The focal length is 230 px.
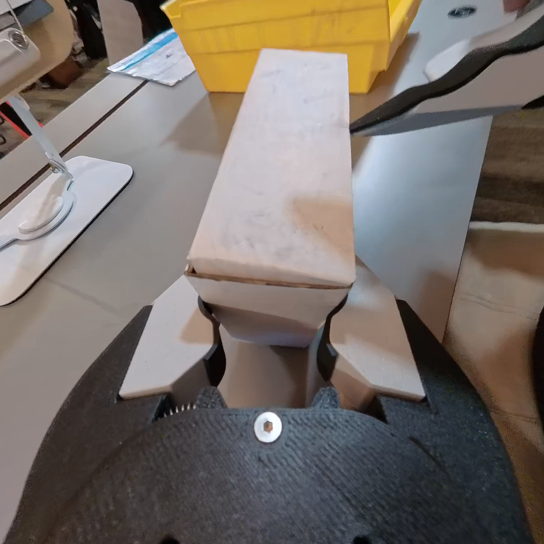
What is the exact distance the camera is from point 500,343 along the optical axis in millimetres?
199

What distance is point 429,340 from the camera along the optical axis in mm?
75

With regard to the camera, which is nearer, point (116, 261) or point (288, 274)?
point (288, 274)

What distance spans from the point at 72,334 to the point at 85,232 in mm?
133

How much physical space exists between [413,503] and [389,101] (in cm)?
12.8

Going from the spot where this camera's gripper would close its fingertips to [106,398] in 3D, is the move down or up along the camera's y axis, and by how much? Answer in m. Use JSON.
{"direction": "down", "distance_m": 0.047}

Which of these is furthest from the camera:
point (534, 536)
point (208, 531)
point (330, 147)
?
point (534, 536)

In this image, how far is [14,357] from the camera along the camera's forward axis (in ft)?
0.702

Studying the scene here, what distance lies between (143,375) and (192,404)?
0.017m

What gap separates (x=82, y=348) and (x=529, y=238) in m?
0.455

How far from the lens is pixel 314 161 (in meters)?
0.089

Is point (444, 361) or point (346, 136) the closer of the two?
point (444, 361)

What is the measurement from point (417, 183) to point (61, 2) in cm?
37.2

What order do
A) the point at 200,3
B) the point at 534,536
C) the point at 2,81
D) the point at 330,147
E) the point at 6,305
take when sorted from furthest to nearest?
the point at 200,3
the point at 6,305
the point at 2,81
the point at 534,536
the point at 330,147

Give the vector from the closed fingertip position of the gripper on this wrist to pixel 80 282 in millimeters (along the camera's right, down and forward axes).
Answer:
(-203, 26, 89)

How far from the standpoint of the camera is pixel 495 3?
319 millimetres

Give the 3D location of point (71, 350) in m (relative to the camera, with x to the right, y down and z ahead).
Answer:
(-0.179, 0.070, 0.204)

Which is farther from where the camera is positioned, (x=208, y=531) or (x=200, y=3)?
(x=200, y=3)

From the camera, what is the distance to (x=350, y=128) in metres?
0.102

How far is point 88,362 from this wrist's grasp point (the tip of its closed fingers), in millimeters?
186

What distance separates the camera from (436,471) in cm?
4.4

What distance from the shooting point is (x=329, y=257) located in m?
0.070

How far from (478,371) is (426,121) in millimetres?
215

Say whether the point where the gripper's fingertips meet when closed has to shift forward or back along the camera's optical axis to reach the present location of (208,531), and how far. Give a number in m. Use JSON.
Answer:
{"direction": "back", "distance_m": 0.115}

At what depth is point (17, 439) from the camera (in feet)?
0.579

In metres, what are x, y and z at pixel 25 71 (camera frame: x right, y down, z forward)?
(-0.216, -0.176, 0.200)

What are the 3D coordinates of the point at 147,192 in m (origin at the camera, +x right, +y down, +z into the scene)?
(-0.158, -0.101, 0.290)
